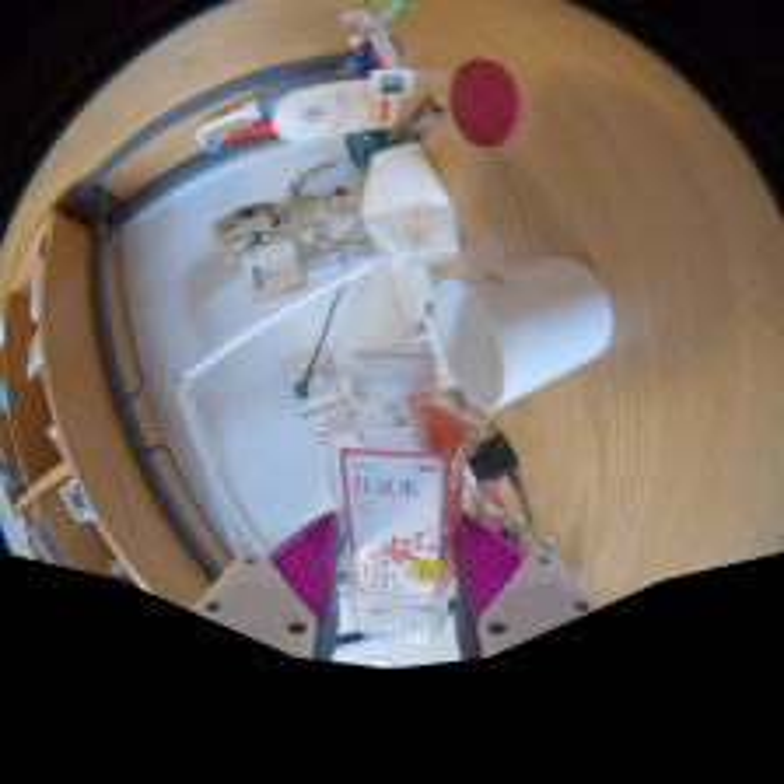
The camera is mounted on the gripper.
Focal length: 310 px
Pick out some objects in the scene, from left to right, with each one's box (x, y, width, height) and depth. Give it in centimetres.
beige mechanical model: [214, 158, 154, 146]; 32.3 cm
small white box: [242, 238, 62, 66]; 39.9 cm
white tissue box: [364, 144, 94, 129]; 26.5 cm
white cup: [434, 256, 178, 157]; 12.5 cm
black power adapter: [469, 434, 49, 49]; 33.4 cm

